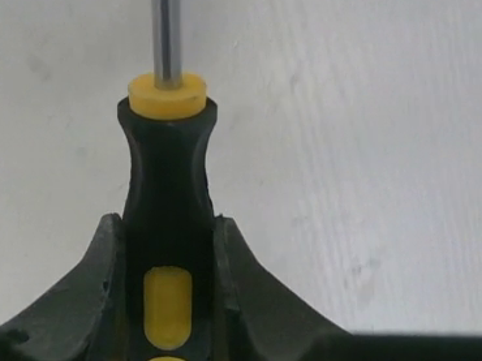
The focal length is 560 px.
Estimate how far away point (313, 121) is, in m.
0.24
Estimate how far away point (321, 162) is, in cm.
25.1
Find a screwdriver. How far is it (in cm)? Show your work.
Location: (166, 111)
Edges: (123, 128), (211, 128)
Apparent size = 211 - 123 = 88 px
True size: about 1.9 cm
Distance = focal length * true size / apparent size = 560 * 1.9 / 88 = 12.1 cm
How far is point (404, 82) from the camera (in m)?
0.23
